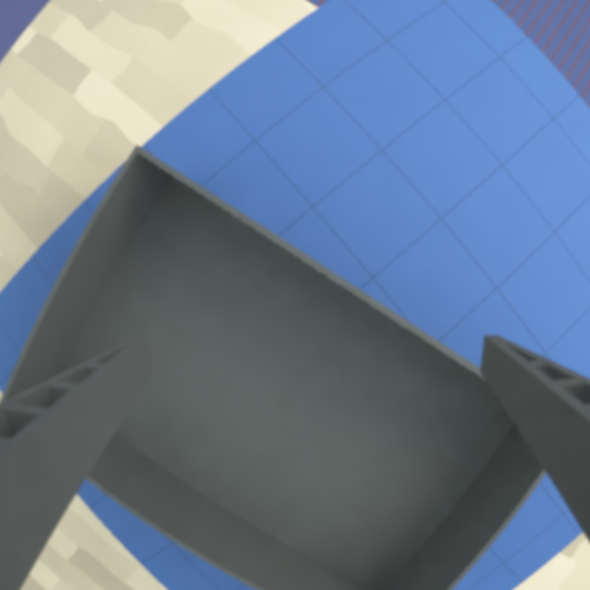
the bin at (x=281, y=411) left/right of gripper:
left
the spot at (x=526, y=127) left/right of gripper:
right
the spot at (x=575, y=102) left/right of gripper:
right
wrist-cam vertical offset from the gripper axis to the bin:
down: 80 mm
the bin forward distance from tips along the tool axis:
112 mm
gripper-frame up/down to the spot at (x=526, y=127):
up: 83 mm
